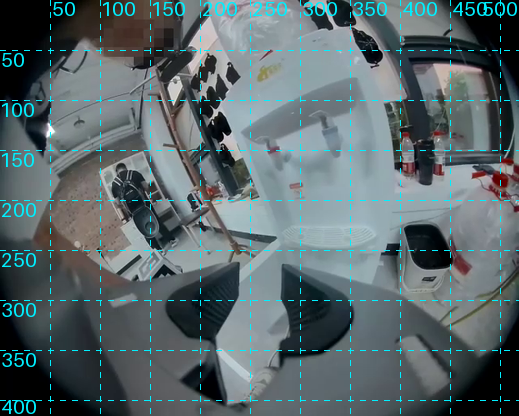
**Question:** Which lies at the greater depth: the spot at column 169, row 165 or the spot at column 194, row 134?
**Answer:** spot at column 169, row 165

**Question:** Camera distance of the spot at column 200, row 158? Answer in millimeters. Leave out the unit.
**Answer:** 1547

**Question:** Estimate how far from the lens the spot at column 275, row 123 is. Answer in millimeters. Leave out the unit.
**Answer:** 213

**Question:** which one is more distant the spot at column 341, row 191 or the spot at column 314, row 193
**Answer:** spot at column 314, row 193

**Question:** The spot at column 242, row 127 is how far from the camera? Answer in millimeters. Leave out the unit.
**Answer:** 245

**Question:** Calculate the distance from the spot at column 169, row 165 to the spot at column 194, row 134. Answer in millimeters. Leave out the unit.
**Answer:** 738

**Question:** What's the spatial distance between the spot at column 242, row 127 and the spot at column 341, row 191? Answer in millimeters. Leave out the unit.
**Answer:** 255

